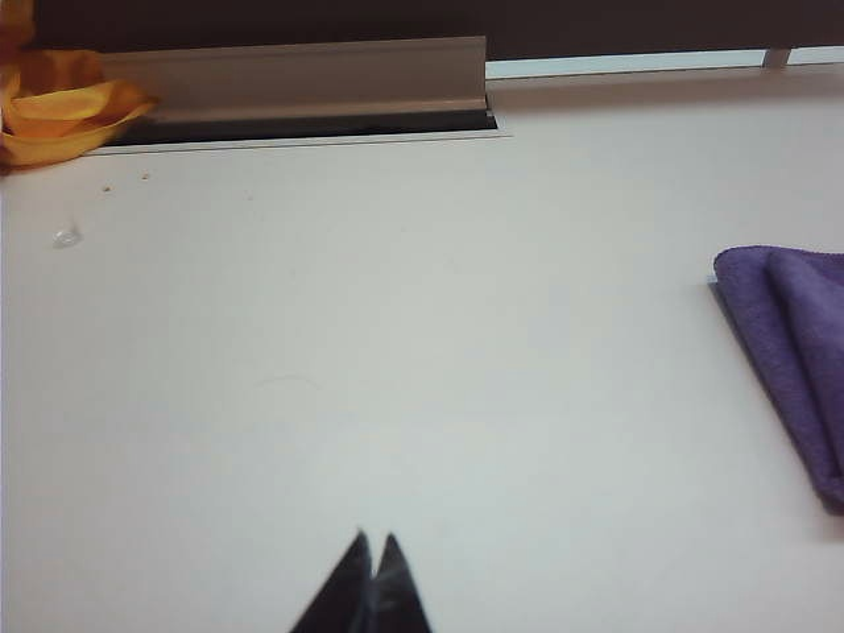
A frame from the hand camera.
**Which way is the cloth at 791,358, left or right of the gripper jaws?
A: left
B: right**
B

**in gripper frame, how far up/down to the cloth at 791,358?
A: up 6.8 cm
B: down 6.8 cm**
B

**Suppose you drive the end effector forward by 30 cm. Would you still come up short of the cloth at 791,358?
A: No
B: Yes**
A

